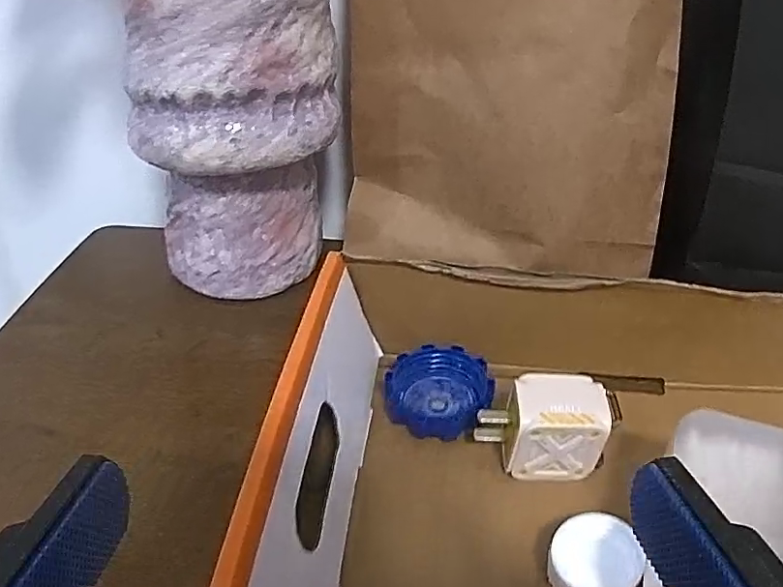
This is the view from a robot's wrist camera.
> Suppose the blue toothed cap @ (437, 394) doesn't move. Would the cardboard box @ (276, 505) have to travel farther from the camera or closer to the camera to reach it?
[a] closer [b] farther
[b]
> Toward the cardboard box @ (276, 505): must the white ribbed lid shift left or right in the frame?
[a] left [b] right
[a]
> Imagine someone sliding the cardboard box @ (276, 505) over to the blue toothed cap @ (437, 394). Right or left, in the image?
[a] left [b] right
[b]
> Is the blue toothed cap @ (437, 394) narrow enough to fit between gripper fingers that open to 3 cm?
[a] No [b] Yes
[a]
